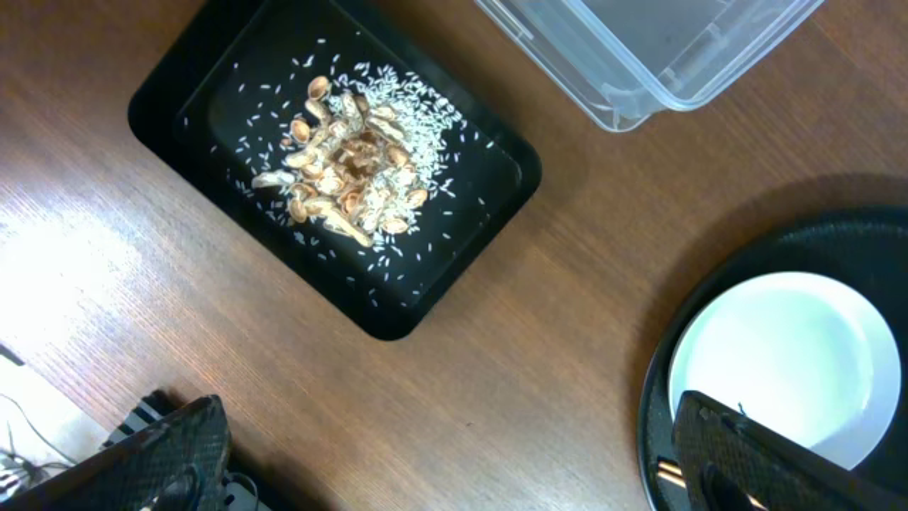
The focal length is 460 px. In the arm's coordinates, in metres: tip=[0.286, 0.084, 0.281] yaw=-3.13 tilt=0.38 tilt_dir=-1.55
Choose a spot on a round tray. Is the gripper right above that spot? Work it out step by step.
Round tray: pixel (846, 246)
Spot straight below the gripper: (455, 271)
Offset right in the image ≈ 0.323 m
Offset up in the image ≈ 0.025 m
Image right, in the arm's axes = (cos(yaw), sin(yaw)) = (cos(-3.13), sin(-3.13)) = (-1.000, -0.012)
Image up, in the arm's axes = (-sin(yaw), cos(yaw)) = (0.012, -1.000)
Move = offset right × image right + offset up × image up = 0.323 × (-1.000, -0.012) + 0.025 × (0.012, -1.000) = (-0.323, -0.029) m
Target = tip + move = (0.286, 0.084) + (-0.323, -0.029) = (-0.037, 0.055) m
Length of the move = √((-0.323)² + (-0.029)²) = 0.324 m
Lined up (within 0.02 m)? 0.324 ≥ 0.02, so no
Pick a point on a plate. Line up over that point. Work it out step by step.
Plate: pixel (786, 352)
Spot straight below the gripper: (455, 271)
Offset right in the image ≈ 0.281 m
Offset up in the image ≈ -0.065 m
Image right, in the arm's axes = (cos(yaw), sin(yaw)) = (cos(-3.13), sin(-3.13)) = (-1.000, -0.012)
Image up, in the arm's axes = (-sin(yaw), cos(yaw)) = (0.012, -1.000)
Move = offset right × image right + offset up × image up = 0.281 × (-1.000, -0.012) + (-0.065) × (0.012, -1.000) = (-0.282, 0.062) m
Target = tip + move = (0.286, 0.084) + (-0.282, 0.062) = (0.004, 0.146) m
Length of the move = √((-0.282)² + 0.062²) = 0.289 m
Lined up before moving (within 0.02 m)? 0.289 ≥ 0.02, so no
